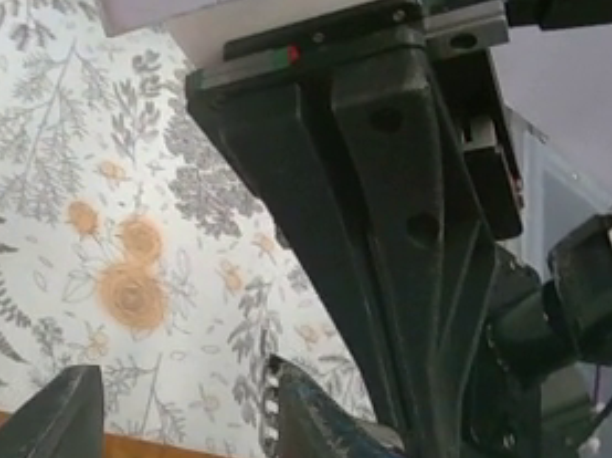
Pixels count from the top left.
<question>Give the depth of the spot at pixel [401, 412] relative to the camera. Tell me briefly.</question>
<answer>The camera sees the spot at pixel [401, 412] at a depth of 24 centimetres.</answer>
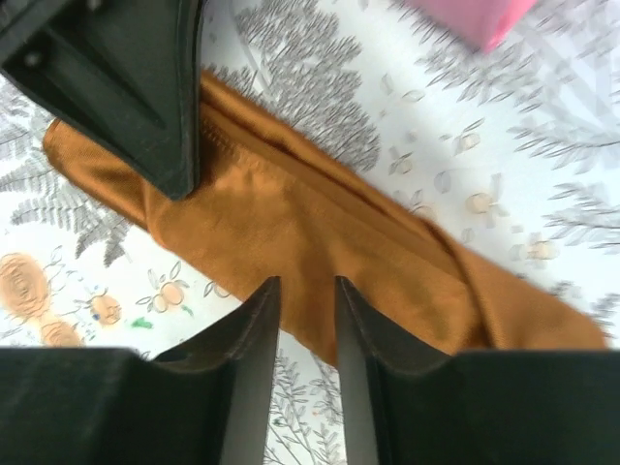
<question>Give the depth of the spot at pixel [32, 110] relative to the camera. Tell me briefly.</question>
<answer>The camera sees the spot at pixel [32, 110] at a depth of 20 centimetres.</answer>
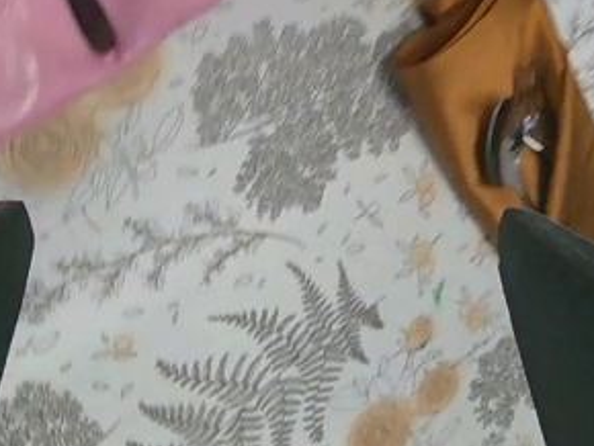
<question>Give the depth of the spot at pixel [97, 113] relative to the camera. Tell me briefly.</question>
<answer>The camera sees the spot at pixel [97, 113] at a depth of 30 centimetres.</answer>
